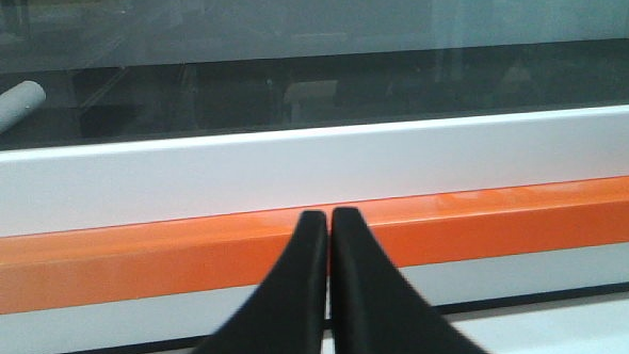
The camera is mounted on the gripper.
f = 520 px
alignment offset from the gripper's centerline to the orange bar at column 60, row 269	10.6 centimeters left, 6.3 centimeters down
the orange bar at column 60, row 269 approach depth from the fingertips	7.3 centimeters
